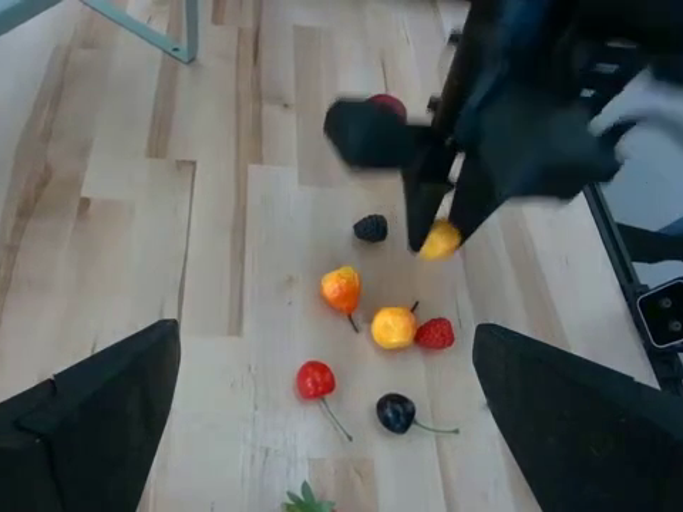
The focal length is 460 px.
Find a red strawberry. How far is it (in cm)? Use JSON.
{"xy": [433, 336], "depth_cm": 32.5}
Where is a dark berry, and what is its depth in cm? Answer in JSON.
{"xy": [370, 229], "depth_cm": 36.2}
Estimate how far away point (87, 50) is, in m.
0.437
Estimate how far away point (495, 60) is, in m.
0.241
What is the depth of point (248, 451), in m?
0.289
